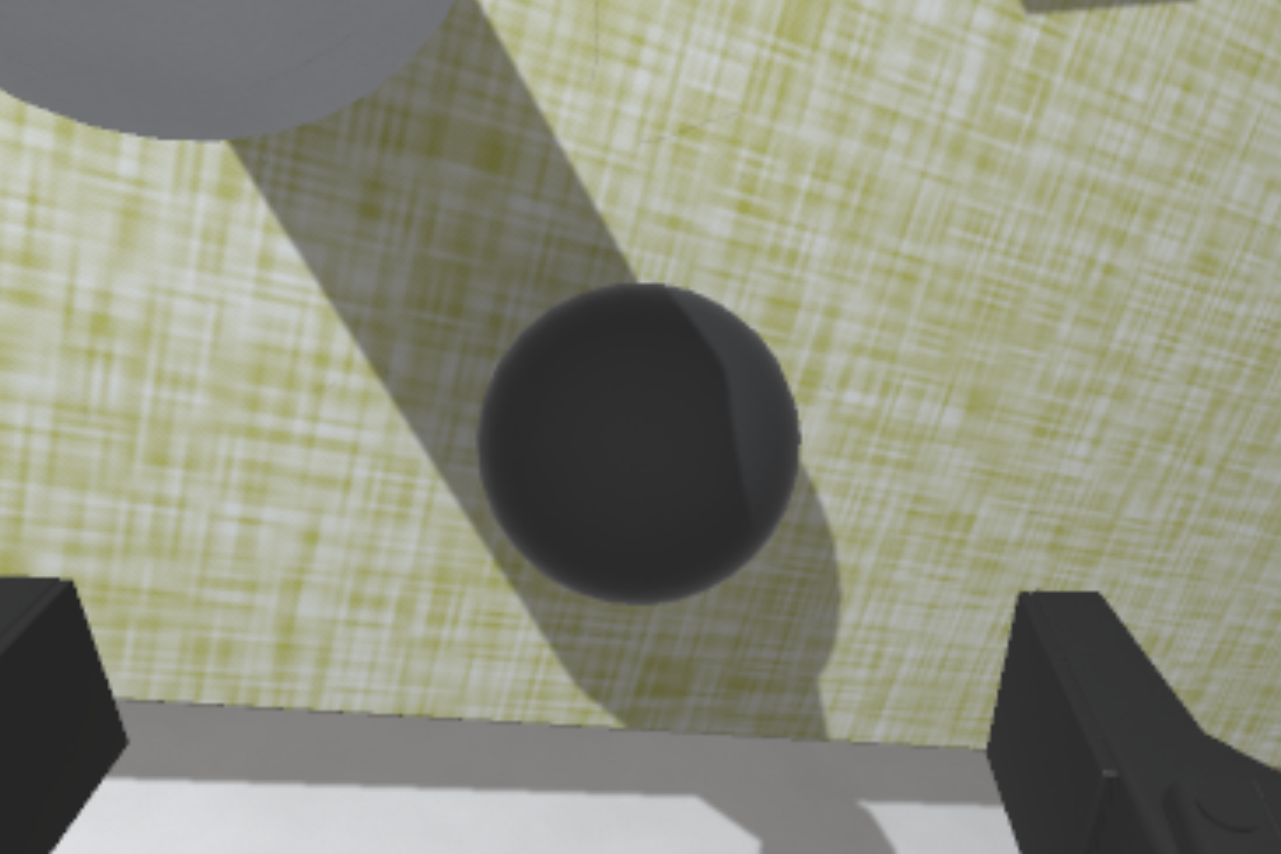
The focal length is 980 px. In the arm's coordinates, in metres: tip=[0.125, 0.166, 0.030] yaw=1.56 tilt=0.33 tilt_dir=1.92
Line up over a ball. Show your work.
Ball: pixel (638, 442)
Where the gripper would land: (458, 349)
Gap right in the picture ≈ 0.026 m
Gap up in the picture ≈ -0.001 m
Picture right, in the arm's axes = (cos(yaw), sin(yaw)) = (cos(1.56), sin(1.56)) = (0.011, 1.000)
Picture up, in the arm's axes = (-sin(yaw), cos(yaw)) = (-1.000, 0.011)
Move = gap right · picture right + gap up · picture up = 0.026 · (0.011, 1.000) + (-0.001) · (-1.000, 0.011) = (0.001, 0.026) m
Goal = tip + move = (0.125, 0.166) + (0.001, 0.026) = (0.126, 0.192) m
Length of the move = √(0.001² + 0.026²) = 0.026 m
Lined up before the move (within 0.02 m)? 0.026 ≥ 0.02, so no
